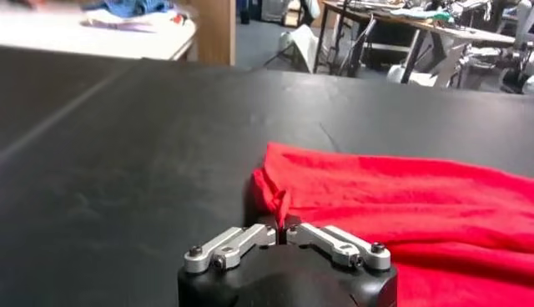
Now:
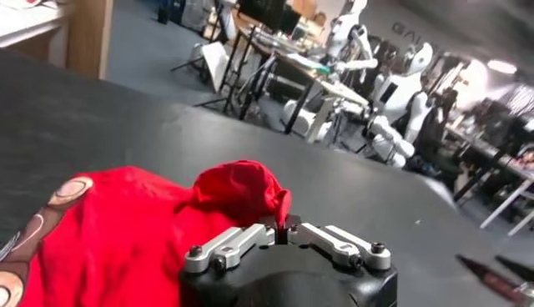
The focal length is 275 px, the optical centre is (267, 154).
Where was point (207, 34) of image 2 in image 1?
[288, 21]
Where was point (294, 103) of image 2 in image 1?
[400, 67]
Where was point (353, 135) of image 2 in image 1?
[479, 87]
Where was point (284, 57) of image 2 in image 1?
[387, 17]
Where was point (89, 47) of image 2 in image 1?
[218, 52]
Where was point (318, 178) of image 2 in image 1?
[517, 125]
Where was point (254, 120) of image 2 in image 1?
hidden
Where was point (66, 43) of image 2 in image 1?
[198, 55]
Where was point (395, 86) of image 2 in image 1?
out of view
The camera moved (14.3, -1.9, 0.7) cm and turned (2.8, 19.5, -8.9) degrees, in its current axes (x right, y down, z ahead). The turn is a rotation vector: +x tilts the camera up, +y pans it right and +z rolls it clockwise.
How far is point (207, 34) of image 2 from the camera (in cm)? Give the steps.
Match in image 1: (288, 21)
Lens distortion: small
With the camera's turn undone = (288, 21) rotated by (-2.8, -19.5, 8.9) degrees = (213, 32)
Disparity in x = 213 - 207 = 6 px, too small to triangulate
Depth ≈ 538.9 cm
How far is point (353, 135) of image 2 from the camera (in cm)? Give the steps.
Match in image 1: (479, 87)
Lens distortion: small
With the camera's turn undone = (479, 87) rotated by (-2.8, -19.5, 8.9) degrees = (361, 132)
Disparity in x = 361 - 353 = 8 px, too small to triangulate
Depth ≈ 376.4 cm
